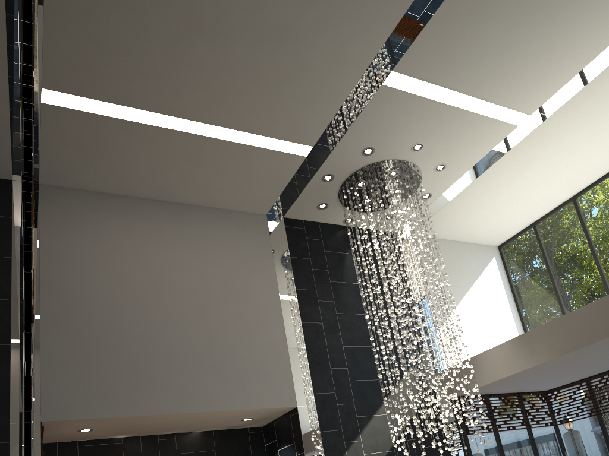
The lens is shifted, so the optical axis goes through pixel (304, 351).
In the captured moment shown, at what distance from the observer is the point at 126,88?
215 inches

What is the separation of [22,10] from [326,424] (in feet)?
18.6

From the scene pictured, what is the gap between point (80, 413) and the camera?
19.4 ft

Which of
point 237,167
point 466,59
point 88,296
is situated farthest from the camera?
point 237,167

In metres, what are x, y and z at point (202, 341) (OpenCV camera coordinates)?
(-1.37, -0.13, 6.90)

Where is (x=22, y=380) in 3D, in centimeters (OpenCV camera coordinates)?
(-316, 34, 575)

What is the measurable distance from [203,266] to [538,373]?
5262 millimetres

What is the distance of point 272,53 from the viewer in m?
5.34

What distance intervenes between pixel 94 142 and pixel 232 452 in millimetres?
4642

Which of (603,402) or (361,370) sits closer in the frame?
(361,370)

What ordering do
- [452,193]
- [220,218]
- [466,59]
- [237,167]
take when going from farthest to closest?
1. [452,193]
2. [220,218]
3. [237,167]
4. [466,59]

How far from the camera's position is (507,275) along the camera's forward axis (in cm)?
1042

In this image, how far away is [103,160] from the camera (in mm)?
6410

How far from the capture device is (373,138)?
269 inches

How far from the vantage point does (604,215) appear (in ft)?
28.5

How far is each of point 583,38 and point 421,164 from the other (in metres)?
2.40

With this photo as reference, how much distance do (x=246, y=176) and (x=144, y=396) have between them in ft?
11.0

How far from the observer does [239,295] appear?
24.3 feet

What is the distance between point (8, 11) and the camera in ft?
14.8

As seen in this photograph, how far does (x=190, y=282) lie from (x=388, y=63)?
3.66 m

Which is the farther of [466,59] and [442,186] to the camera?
[442,186]

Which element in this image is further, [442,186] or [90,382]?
[442,186]

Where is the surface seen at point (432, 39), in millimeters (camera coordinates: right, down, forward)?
(1367, -3343, 5493)
